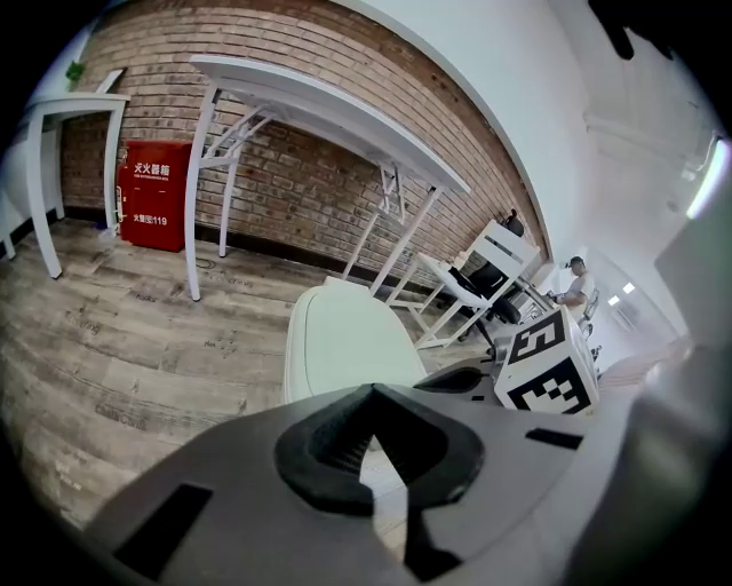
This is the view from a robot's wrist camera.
**does pixel (418, 251) sit closer to the lens than pixel (370, 206) does
A: Yes
B: No**
B: No

**depth from camera for pixel (480, 370)
A: 16.2cm
B: 8.5cm**
A: 16.2cm

**What's the length of the vector from pixel (418, 251) to pixel (480, 370)?
A: 123.0cm
B: 235.8cm
C: 451.8cm
D: 865.7cm**
A: 123.0cm

**How far is pixel (320, 237) from me, looking through this camera?
A: 203.1cm
B: 100.0cm**
B: 100.0cm

